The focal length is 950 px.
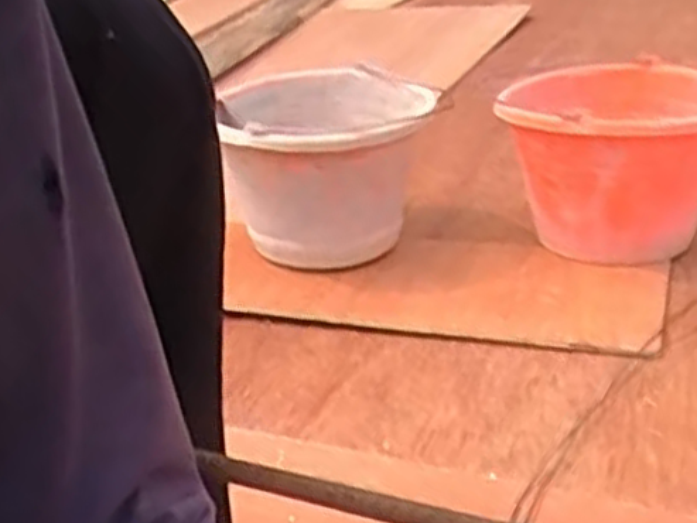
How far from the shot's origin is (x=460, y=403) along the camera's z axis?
0.826 metres

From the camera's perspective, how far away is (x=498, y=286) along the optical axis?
1.004 meters

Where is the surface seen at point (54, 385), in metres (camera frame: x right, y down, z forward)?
(-0.083, 0.035, 0.268)

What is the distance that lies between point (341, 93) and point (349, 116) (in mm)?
31

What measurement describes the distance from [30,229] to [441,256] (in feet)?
2.800

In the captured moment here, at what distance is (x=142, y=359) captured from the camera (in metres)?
0.300

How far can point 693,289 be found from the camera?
0.981 m

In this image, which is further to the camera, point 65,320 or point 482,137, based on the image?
point 482,137

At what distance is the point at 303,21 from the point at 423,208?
4.324 feet

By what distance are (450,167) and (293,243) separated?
43.2cm

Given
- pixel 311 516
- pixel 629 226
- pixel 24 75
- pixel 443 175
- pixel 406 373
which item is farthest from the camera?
pixel 443 175

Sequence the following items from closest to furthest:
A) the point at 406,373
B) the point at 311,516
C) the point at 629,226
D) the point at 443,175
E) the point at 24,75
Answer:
the point at 24,75, the point at 311,516, the point at 406,373, the point at 629,226, the point at 443,175

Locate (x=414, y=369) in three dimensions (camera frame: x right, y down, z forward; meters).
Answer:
(0.062, 0.100, 0.882)

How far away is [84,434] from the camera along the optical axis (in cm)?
27.8

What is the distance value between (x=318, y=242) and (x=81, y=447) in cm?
76.3

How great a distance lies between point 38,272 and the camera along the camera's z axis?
0.839 ft

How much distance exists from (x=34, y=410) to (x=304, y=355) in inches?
25.90

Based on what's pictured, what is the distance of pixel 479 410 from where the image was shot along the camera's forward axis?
0.815 metres

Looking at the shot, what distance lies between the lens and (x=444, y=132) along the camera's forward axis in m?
1.458

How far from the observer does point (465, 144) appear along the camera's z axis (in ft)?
4.680

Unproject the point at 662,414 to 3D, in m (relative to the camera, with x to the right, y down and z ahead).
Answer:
(0.257, 0.125, 0.777)

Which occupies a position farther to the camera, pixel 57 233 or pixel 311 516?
pixel 311 516

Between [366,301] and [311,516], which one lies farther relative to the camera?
[366,301]
